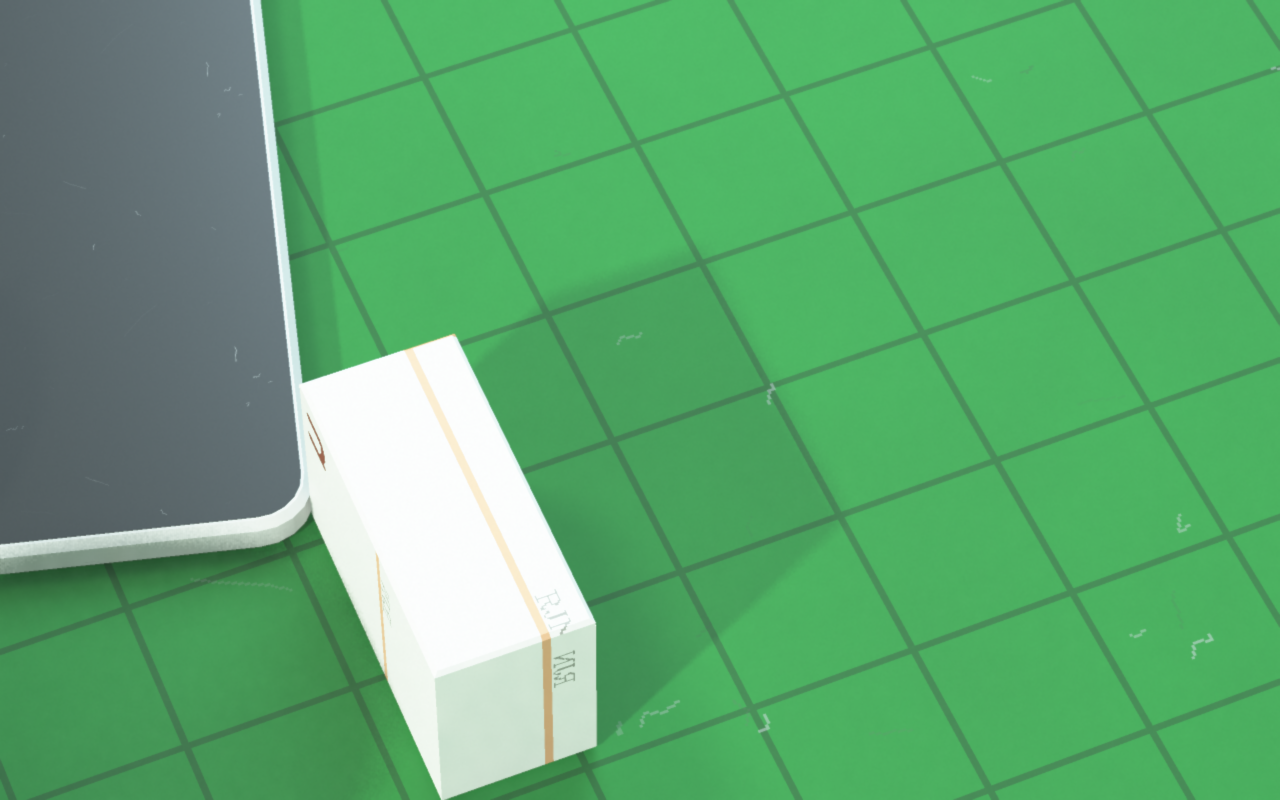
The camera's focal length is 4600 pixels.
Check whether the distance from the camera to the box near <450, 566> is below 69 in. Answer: yes
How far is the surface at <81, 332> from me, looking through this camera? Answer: around 34.0 in
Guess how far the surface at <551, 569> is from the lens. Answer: around 31.2 in
